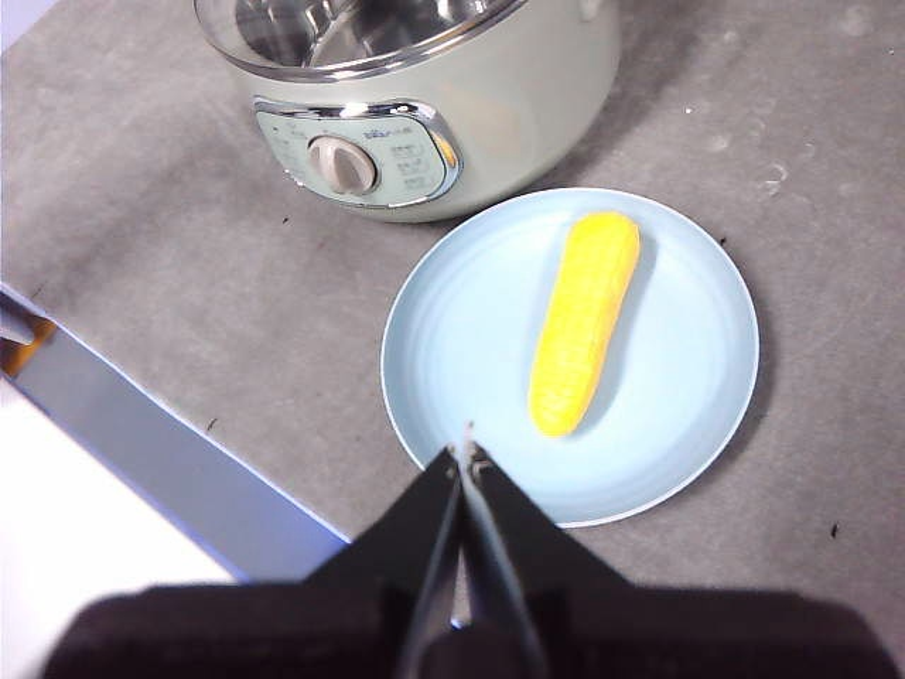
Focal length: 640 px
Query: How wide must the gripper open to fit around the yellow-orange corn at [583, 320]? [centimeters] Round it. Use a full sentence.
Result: In reality, the yellow-orange corn at [583, 320] is 4 cm wide.
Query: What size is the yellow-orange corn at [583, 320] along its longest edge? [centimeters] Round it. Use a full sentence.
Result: Tip to tip, the yellow-orange corn at [583, 320] measures about 13 cm.
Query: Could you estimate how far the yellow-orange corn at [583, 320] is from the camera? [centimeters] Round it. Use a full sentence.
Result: The range from the camera to the yellow-orange corn at [583, 320] is 33 cm.
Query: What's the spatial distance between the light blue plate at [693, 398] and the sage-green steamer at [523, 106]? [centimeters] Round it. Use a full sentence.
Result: The light blue plate at [693, 398] and the sage-green steamer at [523, 106] are 18 cm apart.
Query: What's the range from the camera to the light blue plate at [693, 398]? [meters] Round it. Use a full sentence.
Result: Relative to the camera, the light blue plate at [693, 398] sits at a depth of 0.33 m.
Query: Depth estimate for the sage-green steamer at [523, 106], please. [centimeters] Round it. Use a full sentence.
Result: The sage-green steamer at [523, 106] lies at roughly 35 cm from the camera.
